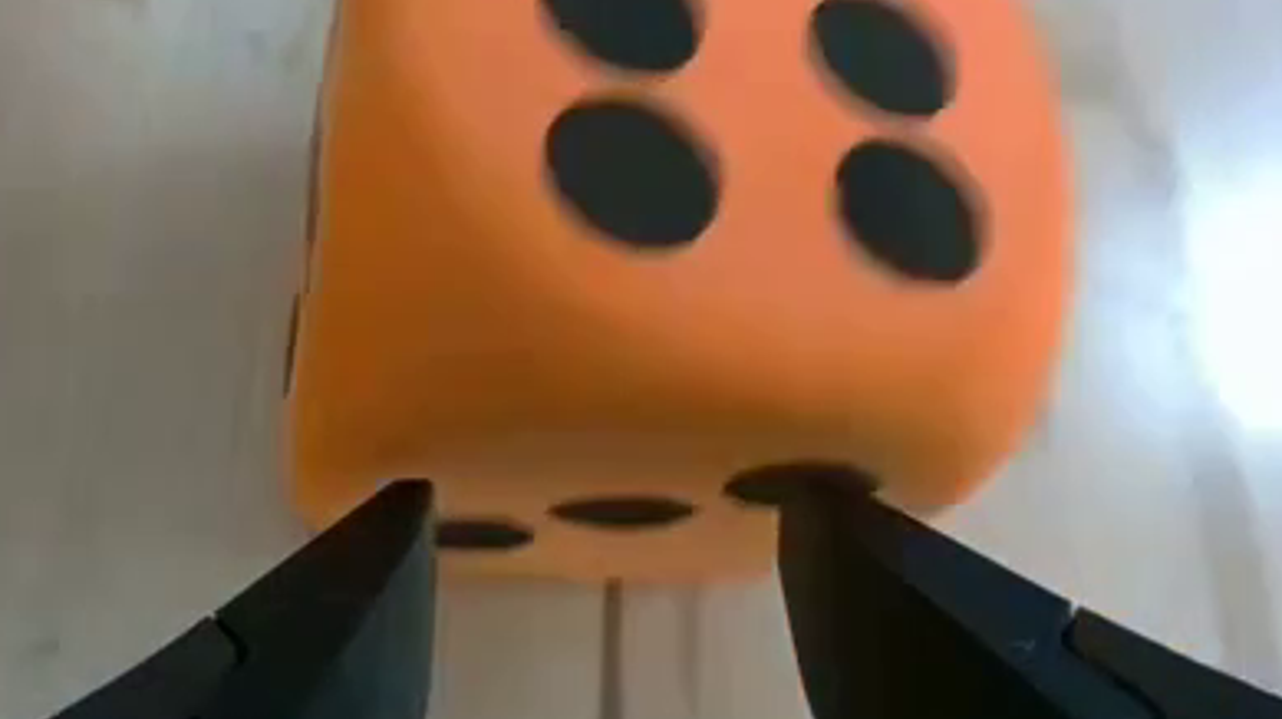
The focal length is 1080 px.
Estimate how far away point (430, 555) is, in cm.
9.7
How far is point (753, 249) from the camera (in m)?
0.10
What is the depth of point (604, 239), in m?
0.09
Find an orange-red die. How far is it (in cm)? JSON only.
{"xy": [690, 258], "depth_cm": 9.4}
